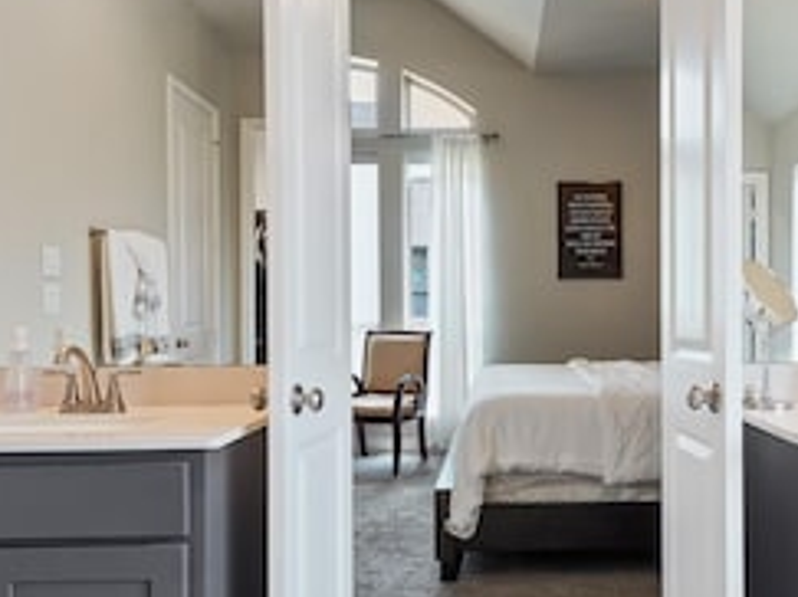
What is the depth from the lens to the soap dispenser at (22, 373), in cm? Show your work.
Opposite edges: (16, 326), (21, 411)
True span across the view ≈ 20.3 cm
Span in pixels = √((21 - 16)² + (411 - 326)²) = 85 px
Focal length ≈ 1030 px
Distance from the camera = focal length · true span / span in pixels = 1030 · 20.3 / 85 = 246.0 cm
